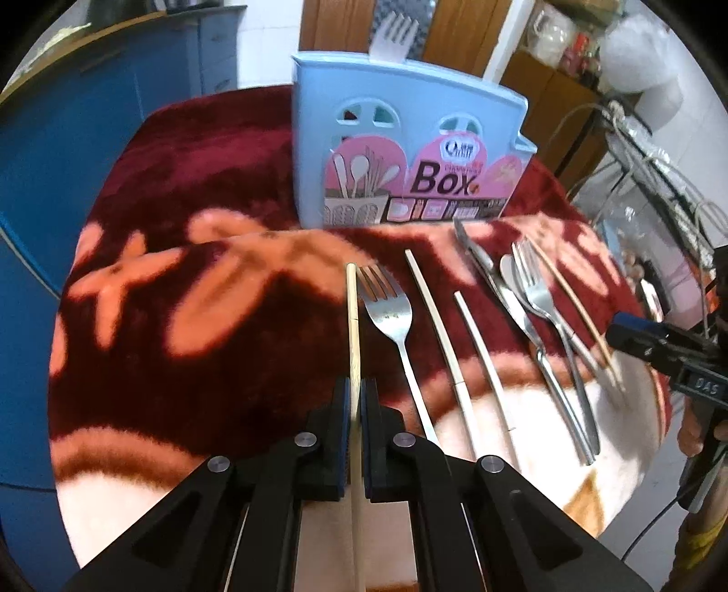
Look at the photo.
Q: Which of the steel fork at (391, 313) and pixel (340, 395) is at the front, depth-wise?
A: Pixel (340, 395).
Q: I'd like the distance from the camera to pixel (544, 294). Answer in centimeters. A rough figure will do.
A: 17cm.
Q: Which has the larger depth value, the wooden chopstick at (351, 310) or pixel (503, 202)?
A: Pixel (503, 202).
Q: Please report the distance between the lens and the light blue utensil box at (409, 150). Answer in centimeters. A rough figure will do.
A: 15cm.
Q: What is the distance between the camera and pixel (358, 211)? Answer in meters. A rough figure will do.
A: 0.18m.
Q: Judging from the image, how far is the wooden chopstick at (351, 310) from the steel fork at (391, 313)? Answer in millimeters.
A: 21mm.
